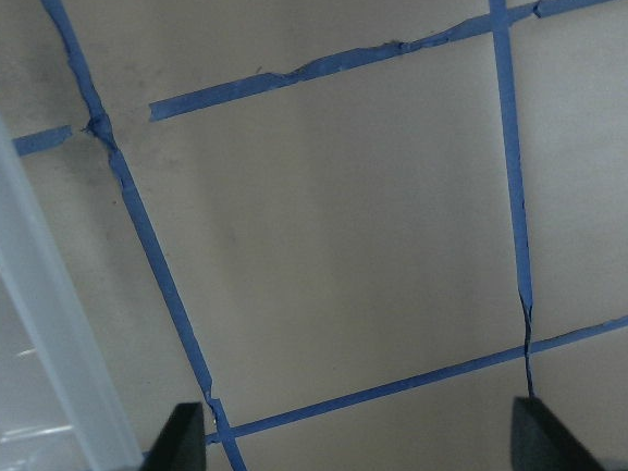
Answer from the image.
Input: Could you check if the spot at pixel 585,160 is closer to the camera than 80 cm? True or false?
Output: true
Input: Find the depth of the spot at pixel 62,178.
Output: 29.9 cm
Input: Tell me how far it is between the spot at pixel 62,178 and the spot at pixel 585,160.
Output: 33.1 cm
